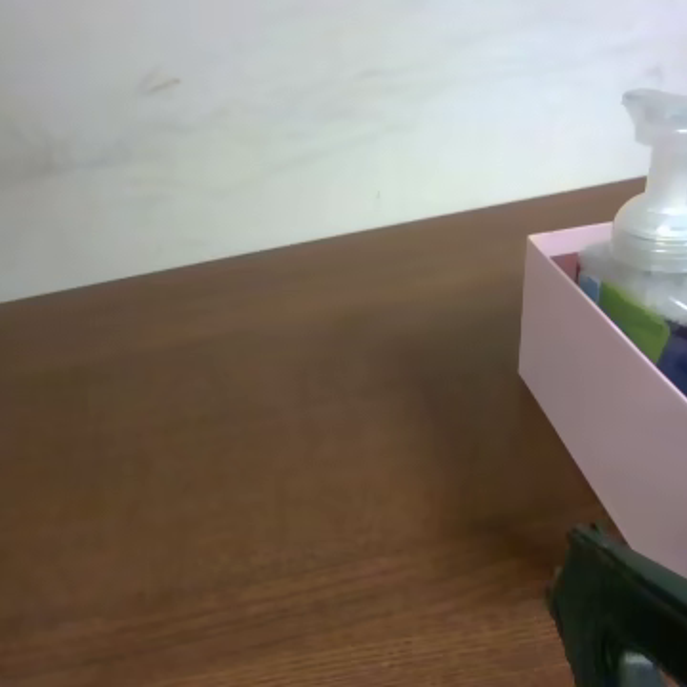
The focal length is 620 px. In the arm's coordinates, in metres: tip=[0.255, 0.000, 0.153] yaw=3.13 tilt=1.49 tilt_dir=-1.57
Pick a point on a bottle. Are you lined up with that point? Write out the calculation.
Bottle: pixel (665, 279)
Spot straight below the gripper: below the image
Error right in the image ≈ 0.163 m
Error up in the image ≈ 0.173 m
Image right, in the arm's axes = (cos(yaw), sin(yaw)) = (cos(3.13), sin(3.13)) = (-1.000, 0.012)
Image up, in the arm's axes = (-sin(yaw), cos(yaw)) = (-0.012, -1.000)
Move = error right · image right + error up · image up = 0.163 · (-1.000, 0.012) + 0.173 · (-0.012, -1.000) = (-0.165, -0.171) m
New position = tip + move = (0.255, 0.000) + (-0.165, -0.171) = (0.090, -0.171) m
Length of the move = √((-0.165)² + (-0.171)²) = 0.238 m
Lined up (within 0.02 m)? 0.238 ≥ 0.02, so no
